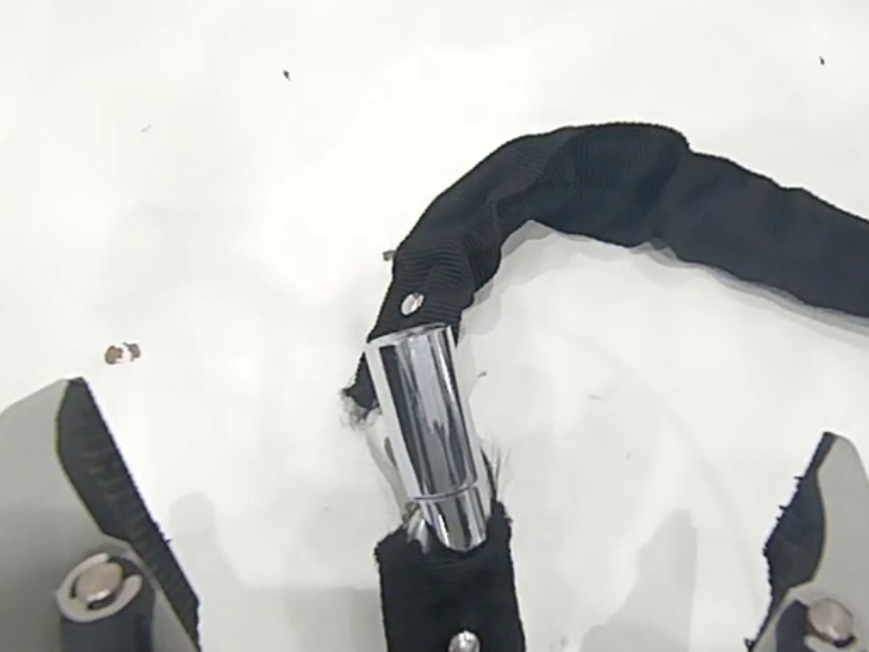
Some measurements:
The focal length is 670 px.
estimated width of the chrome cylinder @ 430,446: 1.8 centimetres
